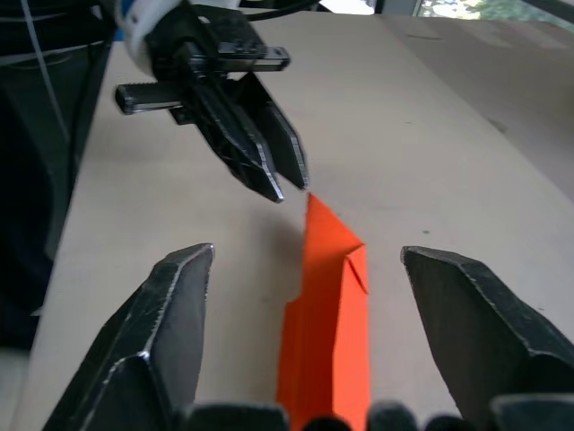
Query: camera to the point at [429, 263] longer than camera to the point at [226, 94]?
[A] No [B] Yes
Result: A
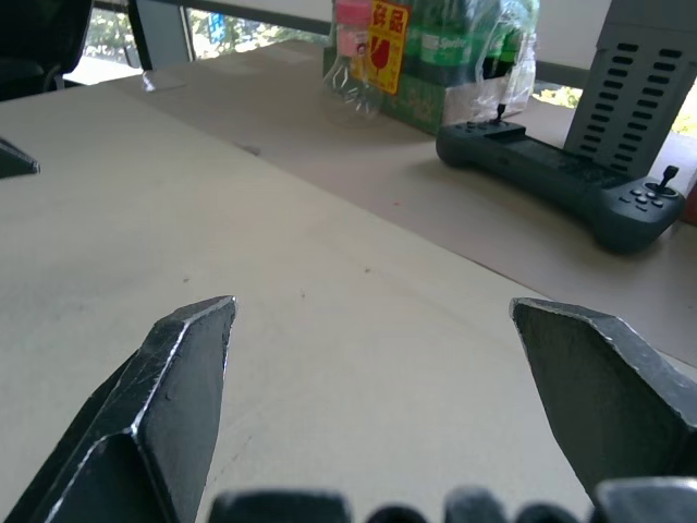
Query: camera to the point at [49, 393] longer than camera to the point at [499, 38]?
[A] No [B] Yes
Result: A
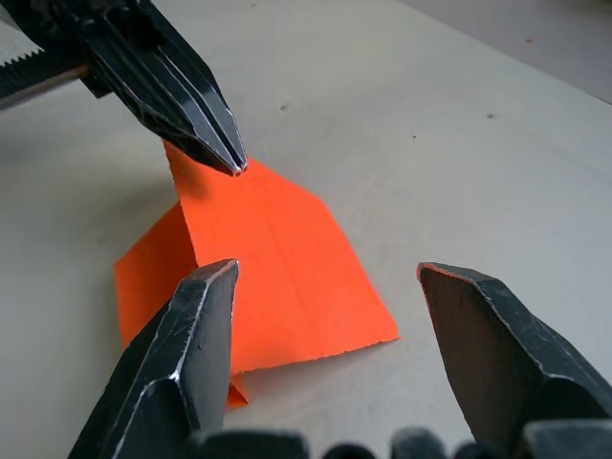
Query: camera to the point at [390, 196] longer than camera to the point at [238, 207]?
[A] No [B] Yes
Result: B
